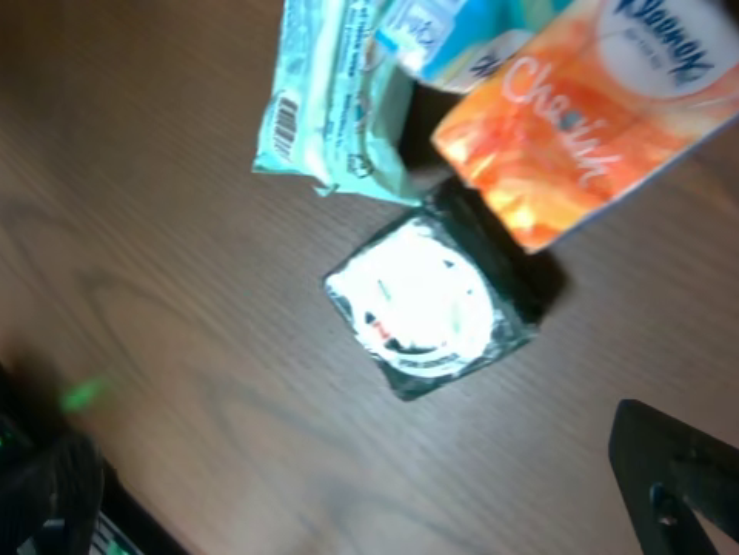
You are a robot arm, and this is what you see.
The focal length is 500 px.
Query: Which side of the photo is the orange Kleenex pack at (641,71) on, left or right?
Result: Right.
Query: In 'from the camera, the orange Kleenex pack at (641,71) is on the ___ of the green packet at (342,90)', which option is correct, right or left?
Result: Right.
